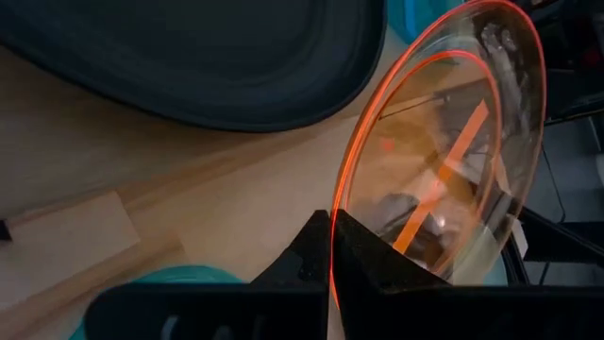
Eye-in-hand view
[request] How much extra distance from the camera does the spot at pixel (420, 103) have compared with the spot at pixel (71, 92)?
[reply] 4.6 centimetres
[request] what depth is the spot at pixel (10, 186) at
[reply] 8.1 centimetres
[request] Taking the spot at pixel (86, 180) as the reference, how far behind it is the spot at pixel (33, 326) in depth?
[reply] 9.3 centimetres
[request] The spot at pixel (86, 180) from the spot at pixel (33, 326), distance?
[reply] 16.4 centimetres
